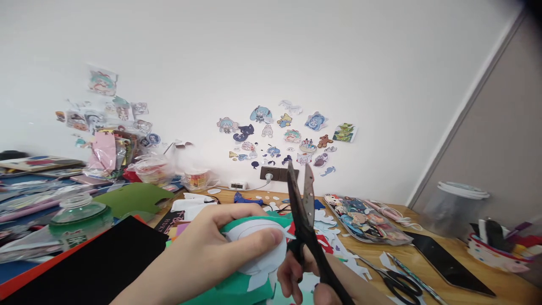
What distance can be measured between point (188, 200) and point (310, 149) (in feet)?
1.732

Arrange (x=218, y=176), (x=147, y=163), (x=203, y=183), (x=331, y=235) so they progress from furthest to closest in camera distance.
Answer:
(x=218, y=176) > (x=203, y=183) > (x=147, y=163) > (x=331, y=235)

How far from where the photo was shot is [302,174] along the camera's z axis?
24.91 inches

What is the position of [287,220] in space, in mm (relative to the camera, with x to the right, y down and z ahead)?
(16, 85, 126)

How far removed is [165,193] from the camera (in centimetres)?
47.3

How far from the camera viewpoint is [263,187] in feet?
2.136

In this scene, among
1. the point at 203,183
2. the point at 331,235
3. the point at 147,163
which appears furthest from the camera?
the point at 203,183

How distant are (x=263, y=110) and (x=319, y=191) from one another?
0.544 meters

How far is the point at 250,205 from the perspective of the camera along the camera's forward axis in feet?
0.408

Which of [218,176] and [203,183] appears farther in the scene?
[218,176]

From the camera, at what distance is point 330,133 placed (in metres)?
0.549

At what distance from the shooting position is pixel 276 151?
58.7 centimetres

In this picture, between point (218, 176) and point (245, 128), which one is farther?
point (218, 176)

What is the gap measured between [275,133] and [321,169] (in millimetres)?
299

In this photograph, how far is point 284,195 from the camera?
0.644m

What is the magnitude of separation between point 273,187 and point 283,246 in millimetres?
567

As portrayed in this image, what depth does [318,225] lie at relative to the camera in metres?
0.444

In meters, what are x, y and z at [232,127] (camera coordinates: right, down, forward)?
(-0.165, -0.144, 0.565)

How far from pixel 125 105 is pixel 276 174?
29.30 inches

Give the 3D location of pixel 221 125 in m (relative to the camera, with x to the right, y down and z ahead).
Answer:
(-0.208, -0.155, 0.561)

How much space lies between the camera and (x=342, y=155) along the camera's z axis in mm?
581

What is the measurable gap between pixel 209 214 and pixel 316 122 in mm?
535
